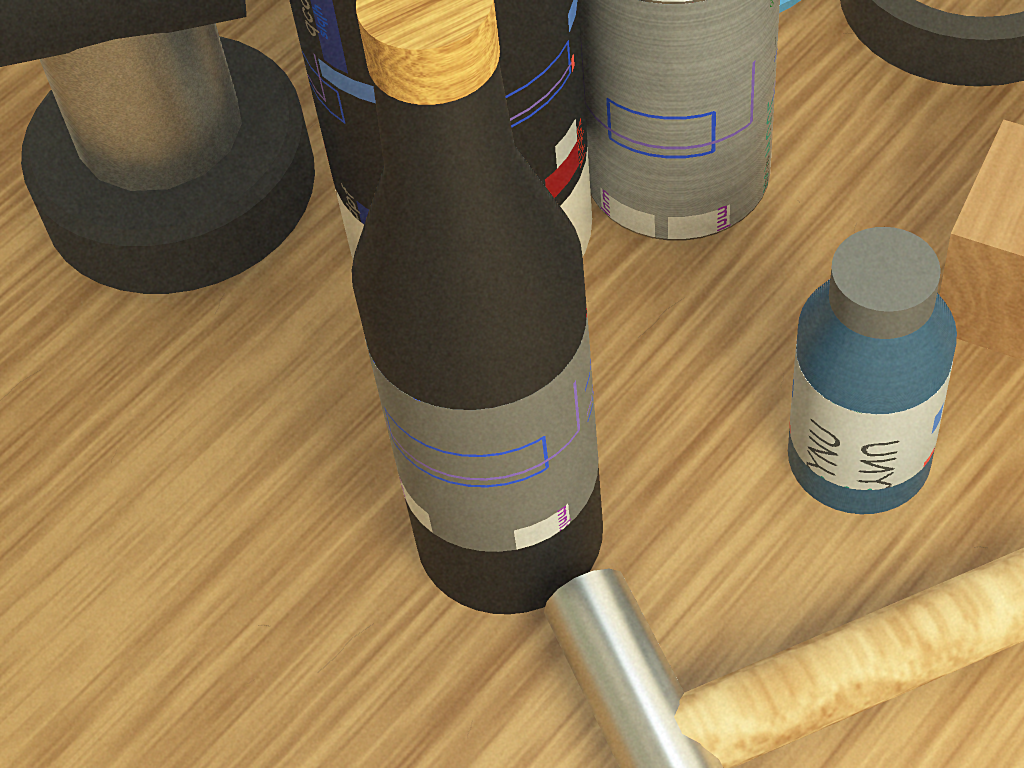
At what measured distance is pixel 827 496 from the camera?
0.582m

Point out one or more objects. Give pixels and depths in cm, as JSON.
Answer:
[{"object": "bottle", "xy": [474, 318], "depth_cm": 45.3}]

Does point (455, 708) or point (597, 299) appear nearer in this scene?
point (455, 708)

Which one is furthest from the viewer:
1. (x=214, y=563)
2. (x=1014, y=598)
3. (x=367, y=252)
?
(x=214, y=563)

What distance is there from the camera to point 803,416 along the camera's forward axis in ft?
1.841

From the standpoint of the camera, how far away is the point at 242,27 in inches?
28.71

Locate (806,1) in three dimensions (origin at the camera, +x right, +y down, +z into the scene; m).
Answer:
(0.114, -0.148, 0.713)

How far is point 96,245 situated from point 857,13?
293 mm

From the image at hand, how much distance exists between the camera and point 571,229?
0.474 meters

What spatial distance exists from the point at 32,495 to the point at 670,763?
23.6 cm

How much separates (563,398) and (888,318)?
0.095 meters

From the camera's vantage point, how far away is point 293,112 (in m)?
0.655

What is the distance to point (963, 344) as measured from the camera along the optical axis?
61.7cm

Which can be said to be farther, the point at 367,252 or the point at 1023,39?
the point at 1023,39

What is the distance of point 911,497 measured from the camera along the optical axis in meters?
0.585

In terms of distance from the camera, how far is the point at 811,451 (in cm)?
56.9

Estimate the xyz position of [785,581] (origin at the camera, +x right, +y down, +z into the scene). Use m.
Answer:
(0.085, 0.061, 0.573)

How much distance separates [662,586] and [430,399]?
132 mm
